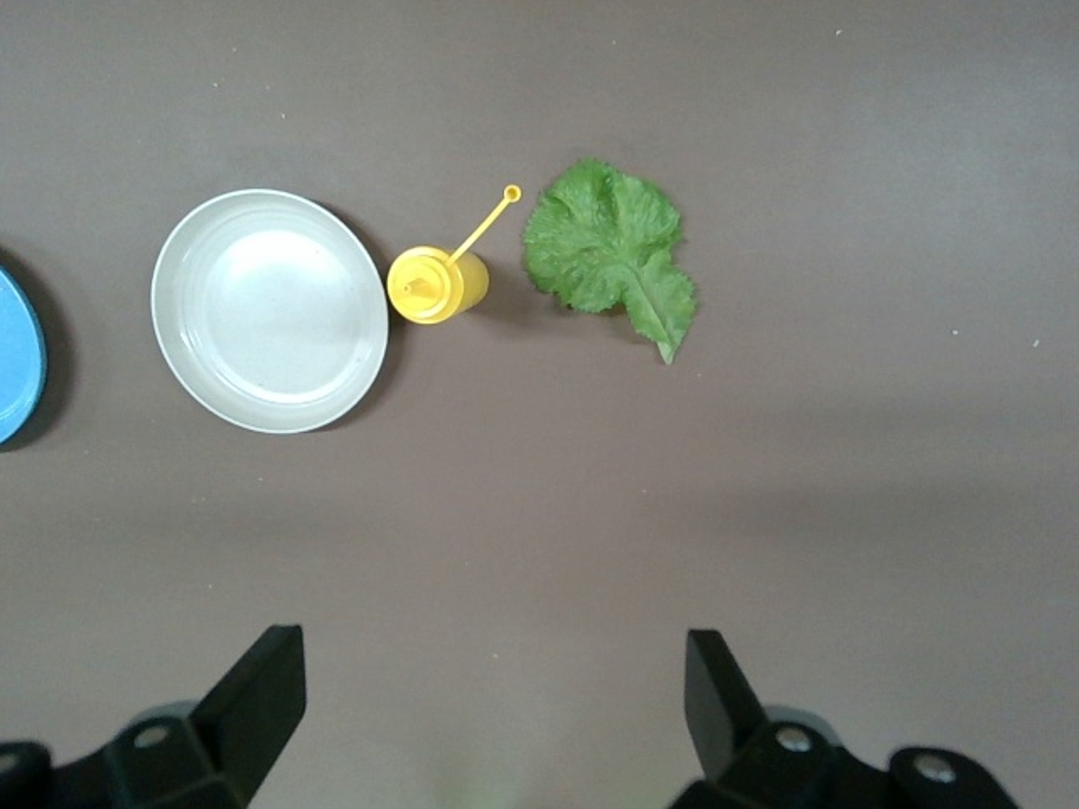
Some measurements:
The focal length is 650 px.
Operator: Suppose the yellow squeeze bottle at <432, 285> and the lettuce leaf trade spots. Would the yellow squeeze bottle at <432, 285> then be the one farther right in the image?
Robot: yes
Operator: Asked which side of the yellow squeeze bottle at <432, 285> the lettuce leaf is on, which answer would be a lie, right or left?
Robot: left
